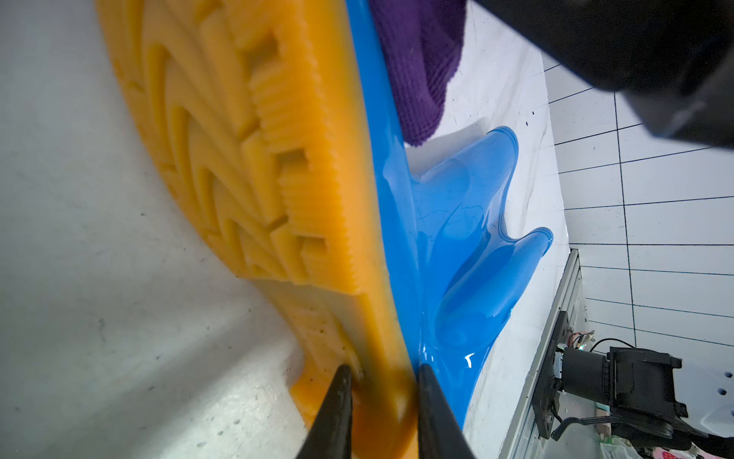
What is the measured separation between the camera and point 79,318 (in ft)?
0.25

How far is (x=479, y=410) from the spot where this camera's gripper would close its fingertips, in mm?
215

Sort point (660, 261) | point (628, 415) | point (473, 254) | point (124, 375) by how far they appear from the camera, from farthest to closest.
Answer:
point (660, 261), point (628, 415), point (473, 254), point (124, 375)

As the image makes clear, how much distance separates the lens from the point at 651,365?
317 millimetres

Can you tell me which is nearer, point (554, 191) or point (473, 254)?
point (473, 254)

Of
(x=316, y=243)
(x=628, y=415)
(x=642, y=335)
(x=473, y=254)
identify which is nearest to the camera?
(x=316, y=243)

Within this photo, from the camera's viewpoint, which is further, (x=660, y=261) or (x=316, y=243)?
(x=660, y=261)

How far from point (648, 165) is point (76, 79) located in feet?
2.31

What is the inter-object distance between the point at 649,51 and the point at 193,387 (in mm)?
159

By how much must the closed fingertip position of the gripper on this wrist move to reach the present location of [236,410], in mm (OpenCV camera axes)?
(-56, 18, 8)

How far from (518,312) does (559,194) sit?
33.9 cm

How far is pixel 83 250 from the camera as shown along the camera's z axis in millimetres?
76

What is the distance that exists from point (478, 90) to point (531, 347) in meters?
0.33

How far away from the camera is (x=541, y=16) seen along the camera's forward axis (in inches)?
2.36

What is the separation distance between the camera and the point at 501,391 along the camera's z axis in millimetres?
285

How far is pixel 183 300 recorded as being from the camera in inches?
3.64

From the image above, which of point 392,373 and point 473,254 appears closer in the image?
point 392,373

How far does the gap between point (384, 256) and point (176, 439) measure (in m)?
0.10

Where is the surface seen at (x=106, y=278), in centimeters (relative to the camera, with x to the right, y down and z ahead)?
(-8.2, 1.4, 7.9)

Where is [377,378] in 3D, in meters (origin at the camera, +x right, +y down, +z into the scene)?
(0.001, 0.042, 0.077)

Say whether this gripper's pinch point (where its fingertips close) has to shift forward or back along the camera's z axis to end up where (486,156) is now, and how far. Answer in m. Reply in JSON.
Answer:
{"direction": "forward", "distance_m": 0.139}

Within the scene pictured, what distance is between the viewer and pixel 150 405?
0.281ft

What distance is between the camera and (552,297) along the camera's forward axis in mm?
456

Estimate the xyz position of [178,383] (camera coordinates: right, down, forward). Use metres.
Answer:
(-0.069, 0.052, 0.091)

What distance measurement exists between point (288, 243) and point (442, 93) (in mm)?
54

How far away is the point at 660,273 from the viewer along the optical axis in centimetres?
50.5

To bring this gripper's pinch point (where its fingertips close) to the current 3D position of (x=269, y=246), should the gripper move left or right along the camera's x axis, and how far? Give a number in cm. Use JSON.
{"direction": "left", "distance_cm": 2.9}
